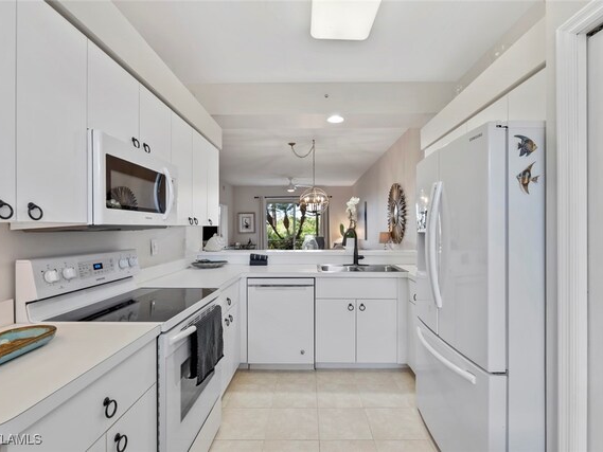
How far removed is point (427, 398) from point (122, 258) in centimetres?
192

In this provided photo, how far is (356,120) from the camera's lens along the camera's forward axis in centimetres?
286

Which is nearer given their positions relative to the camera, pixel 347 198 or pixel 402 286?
pixel 402 286

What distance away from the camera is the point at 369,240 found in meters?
6.42

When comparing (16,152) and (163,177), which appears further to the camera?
(163,177)

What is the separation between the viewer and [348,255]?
324 centimetres

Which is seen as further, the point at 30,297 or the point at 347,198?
the point at 347,198

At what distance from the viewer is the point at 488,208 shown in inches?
48.0

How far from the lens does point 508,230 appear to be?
1.22m

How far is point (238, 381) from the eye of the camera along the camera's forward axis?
254 centimetres

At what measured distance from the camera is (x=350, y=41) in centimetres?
209

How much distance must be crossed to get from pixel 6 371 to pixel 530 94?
7.11ft

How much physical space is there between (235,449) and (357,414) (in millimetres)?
820

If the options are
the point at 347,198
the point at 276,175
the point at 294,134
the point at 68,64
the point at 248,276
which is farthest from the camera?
the point at 347,198

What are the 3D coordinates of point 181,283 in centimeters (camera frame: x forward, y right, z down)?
(210, -80, 38)

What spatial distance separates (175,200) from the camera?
1.76 metres

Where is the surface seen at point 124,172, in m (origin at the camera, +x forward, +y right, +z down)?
(1.33, -0.75, -0.23)

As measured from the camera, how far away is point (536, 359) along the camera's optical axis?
3.99 feet

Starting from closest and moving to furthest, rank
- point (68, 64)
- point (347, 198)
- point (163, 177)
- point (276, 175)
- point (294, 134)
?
point (68, 64), point (163, 177), point (294, 134), point (276, 175), point (347, 198)

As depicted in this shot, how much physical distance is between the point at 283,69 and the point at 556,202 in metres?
2.08

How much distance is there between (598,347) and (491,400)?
422 mm

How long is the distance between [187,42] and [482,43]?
199 cm

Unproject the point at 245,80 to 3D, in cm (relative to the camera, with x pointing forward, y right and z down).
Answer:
(269, -48, -125)
